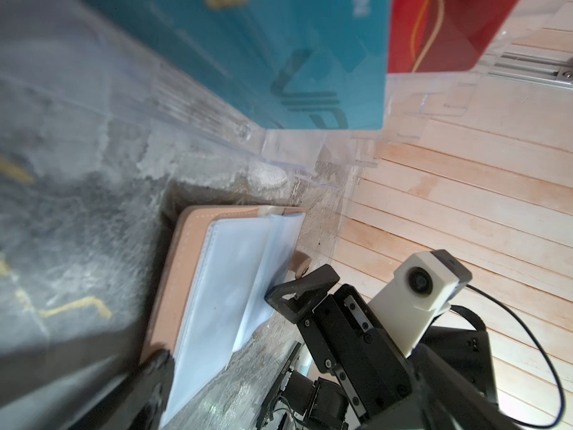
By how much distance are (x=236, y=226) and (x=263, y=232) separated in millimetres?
34

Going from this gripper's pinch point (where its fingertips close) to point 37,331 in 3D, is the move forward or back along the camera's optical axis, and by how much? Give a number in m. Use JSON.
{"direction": "back", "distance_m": 0.035}

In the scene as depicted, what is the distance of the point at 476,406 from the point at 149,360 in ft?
0.330

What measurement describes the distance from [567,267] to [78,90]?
2.981ft

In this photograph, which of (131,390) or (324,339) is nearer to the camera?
(131,390)

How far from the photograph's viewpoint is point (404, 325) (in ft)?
0.611

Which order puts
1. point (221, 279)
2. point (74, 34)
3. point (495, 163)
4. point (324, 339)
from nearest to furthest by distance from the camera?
1. point (74, 34)
2. point (221, 279)
3. point (324, 339)
4. point (495, 163)

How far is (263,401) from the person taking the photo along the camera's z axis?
40.9cm

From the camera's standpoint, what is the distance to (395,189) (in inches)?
27.04

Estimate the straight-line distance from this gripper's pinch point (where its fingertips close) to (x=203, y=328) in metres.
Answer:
0.051

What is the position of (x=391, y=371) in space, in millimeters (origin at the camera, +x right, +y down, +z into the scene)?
(80, 112, 179)

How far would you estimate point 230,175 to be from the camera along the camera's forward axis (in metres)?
0.109

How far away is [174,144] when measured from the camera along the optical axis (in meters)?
0.078

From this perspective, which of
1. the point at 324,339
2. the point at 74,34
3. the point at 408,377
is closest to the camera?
the point at 74,34

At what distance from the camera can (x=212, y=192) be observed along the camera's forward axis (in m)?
0.102

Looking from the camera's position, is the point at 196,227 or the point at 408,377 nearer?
the point at 196,227

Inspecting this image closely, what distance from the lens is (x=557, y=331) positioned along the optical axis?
1.938ft

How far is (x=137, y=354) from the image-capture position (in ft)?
0.306

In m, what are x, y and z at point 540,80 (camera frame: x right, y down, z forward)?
(0.578, -0.287, 0.543)

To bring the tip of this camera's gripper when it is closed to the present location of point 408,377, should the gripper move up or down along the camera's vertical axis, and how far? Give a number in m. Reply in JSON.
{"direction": "down", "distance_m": 0.058}

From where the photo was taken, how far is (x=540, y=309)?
1.962 feet

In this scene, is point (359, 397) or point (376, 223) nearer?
point (359, 397)

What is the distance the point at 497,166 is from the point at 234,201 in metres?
0.746

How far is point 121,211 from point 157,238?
17 mm

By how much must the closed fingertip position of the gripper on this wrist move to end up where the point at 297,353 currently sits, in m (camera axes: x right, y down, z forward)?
(0.025, 0.252, 0.465)

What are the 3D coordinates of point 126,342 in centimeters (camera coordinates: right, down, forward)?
(-5.7, 4.2, 8.6)
